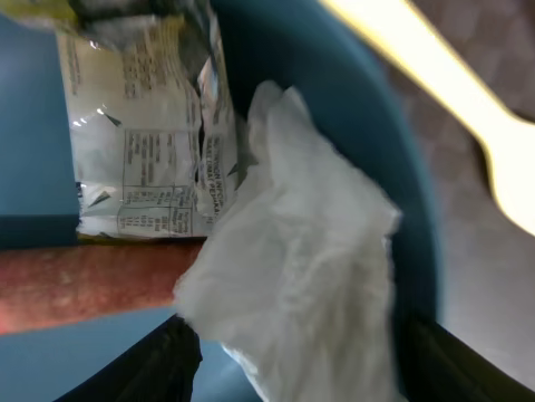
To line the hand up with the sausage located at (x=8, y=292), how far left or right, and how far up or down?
Left 3.3 in, up 0.0 in
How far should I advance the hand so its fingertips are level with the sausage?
0.5 in
